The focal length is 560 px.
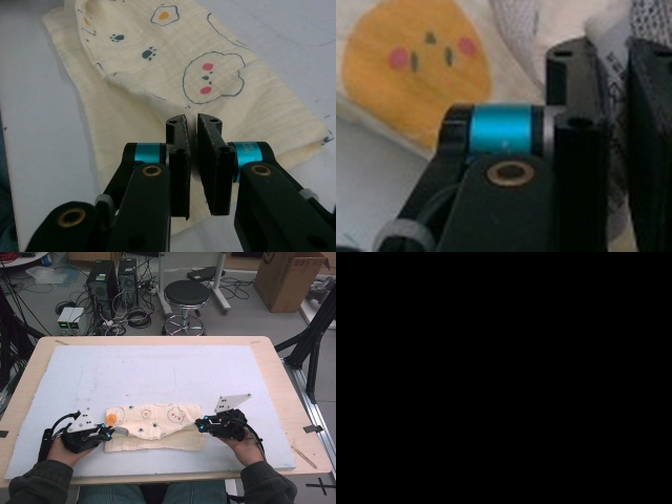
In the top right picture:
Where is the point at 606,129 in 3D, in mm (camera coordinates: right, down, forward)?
(15, 0, 81)

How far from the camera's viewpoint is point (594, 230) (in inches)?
3.20

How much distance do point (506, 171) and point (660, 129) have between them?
0.073 ft

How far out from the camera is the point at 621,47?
0.331 ft

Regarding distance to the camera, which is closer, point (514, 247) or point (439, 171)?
point (514, 247)

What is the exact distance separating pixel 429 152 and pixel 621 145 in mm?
48

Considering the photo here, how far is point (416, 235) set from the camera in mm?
69

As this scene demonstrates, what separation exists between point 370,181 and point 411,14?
4.2cm

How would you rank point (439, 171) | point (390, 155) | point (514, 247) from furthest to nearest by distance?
point (390, 155) → point (439, 171) → point (514, 247)

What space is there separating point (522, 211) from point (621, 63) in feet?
0.145

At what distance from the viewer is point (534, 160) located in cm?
7.4

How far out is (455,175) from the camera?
81 millimetres

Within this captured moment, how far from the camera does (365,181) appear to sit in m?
0.142

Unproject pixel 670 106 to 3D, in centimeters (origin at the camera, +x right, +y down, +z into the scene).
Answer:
(2.4, -0.3, 8.0)

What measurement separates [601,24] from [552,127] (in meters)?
0.031

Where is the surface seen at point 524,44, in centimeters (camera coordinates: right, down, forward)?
(0.5, -1.9, 12.9)

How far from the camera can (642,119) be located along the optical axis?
0.283 feet

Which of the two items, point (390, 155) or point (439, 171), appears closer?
point (439, 171)

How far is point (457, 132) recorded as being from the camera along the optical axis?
0.085m

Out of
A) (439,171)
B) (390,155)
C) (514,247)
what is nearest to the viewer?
(514,247)

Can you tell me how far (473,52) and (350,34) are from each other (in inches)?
1.08

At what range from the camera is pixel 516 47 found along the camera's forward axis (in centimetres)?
13.0
